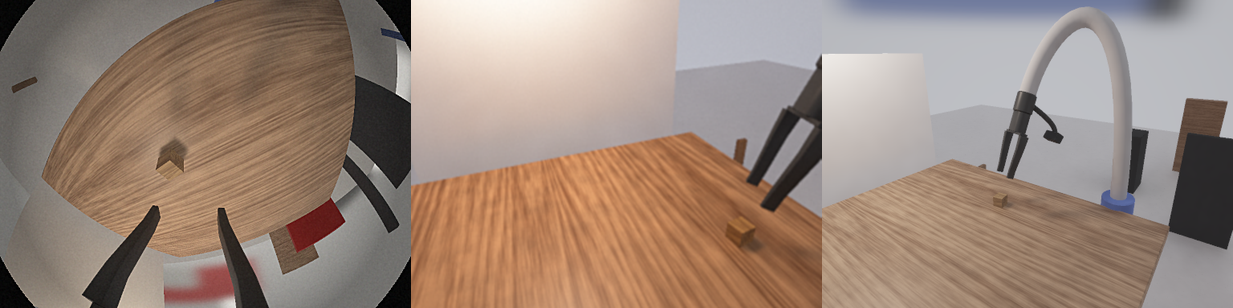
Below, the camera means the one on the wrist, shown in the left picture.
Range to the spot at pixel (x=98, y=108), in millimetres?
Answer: 152
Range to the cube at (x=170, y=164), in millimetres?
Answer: 188
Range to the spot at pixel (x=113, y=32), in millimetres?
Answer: 575
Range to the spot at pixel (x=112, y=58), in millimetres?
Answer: 690
